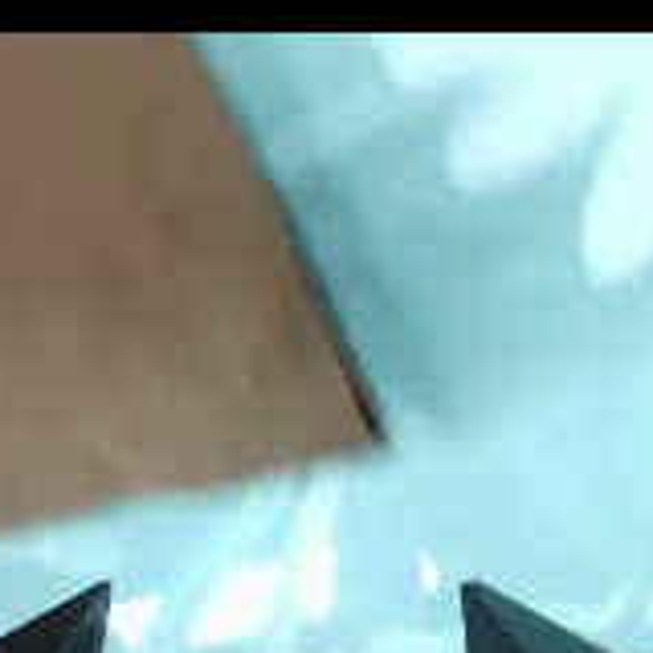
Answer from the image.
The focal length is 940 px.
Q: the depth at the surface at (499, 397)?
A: 7 inches.
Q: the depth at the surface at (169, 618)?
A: 10 inches.
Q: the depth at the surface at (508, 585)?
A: 8 inches.
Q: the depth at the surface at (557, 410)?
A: 7 inches.
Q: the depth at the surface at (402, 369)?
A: 8 inches.
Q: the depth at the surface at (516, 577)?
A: 8 inches.
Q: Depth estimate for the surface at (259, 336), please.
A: 8 inches.
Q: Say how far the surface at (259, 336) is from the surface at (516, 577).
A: 3 inches.
